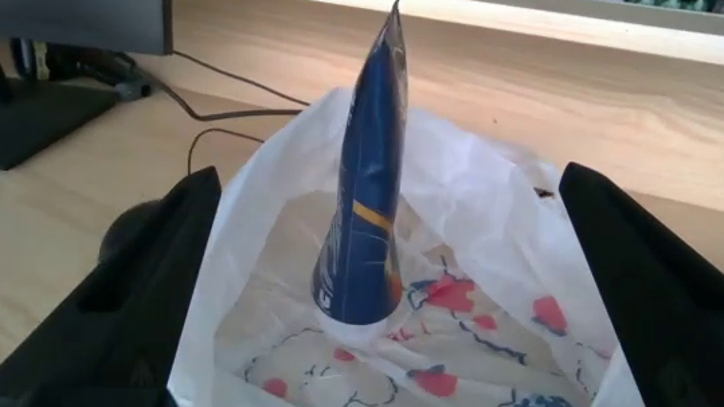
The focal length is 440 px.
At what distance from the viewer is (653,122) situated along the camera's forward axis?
43.1 cm

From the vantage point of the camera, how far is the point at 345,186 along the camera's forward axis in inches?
7.99

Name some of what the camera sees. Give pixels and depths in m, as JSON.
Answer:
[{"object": "tube", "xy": [370, 184], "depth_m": 0.194}, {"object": "bag", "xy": [497, 211], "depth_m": 0.329}]

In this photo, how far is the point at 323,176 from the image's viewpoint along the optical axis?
34.5 centimetres

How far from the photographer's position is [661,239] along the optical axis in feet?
0.29

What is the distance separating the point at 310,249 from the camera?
335mm

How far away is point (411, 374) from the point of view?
0.860ft

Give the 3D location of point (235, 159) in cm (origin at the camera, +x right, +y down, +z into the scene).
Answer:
(-12.9, -4.5, 44.9)

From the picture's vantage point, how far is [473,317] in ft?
1.00

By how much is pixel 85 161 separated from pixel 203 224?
0.39 metres

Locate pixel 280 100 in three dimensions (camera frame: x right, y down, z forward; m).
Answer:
(-0.101, -0.126, 0.540)

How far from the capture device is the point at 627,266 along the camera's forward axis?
94 millimetres

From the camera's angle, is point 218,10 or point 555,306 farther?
point 218,10

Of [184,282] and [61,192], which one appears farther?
[61,192]

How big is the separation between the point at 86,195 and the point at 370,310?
0.28 meters

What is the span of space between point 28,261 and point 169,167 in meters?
0.15

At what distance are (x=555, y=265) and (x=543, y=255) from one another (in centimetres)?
1.0

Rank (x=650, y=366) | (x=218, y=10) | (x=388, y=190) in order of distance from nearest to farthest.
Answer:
(x=650, y=366)
(x=388, y=190)
(x=218, y=10)
